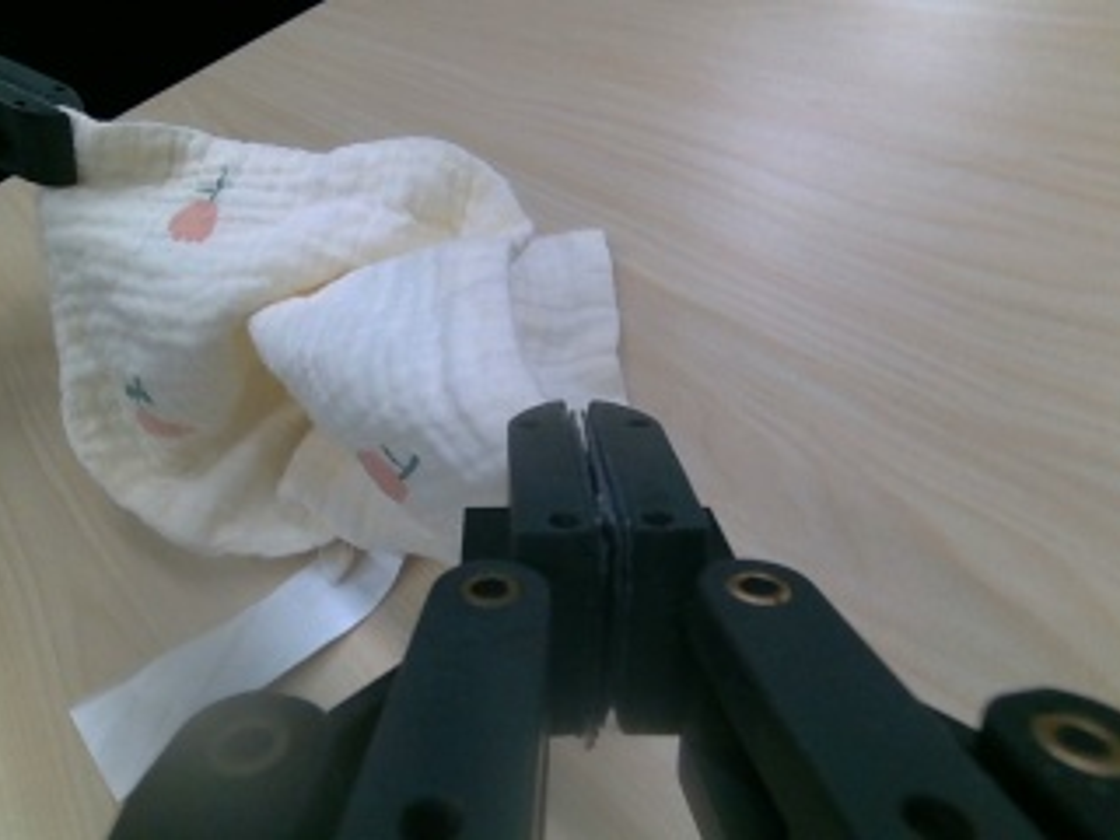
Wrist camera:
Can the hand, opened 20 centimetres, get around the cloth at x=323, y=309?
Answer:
Yes.
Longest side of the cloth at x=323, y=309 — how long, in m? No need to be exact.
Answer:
Looks like 0.17 metres.
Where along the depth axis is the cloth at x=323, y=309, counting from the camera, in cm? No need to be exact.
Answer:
Estimated at 18 centimetres.
